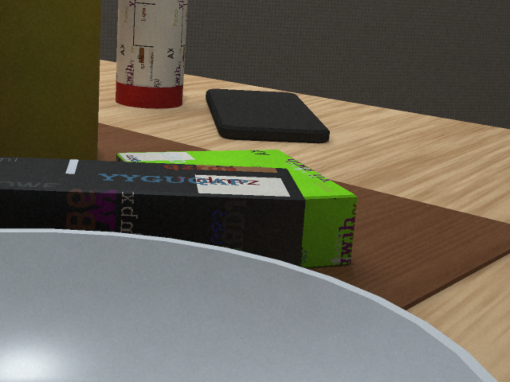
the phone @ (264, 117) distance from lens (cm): 60.5
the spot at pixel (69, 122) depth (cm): 44.2
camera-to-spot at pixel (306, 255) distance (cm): 35.0
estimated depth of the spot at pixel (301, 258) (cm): 34.9
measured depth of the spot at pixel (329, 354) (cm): 22.2
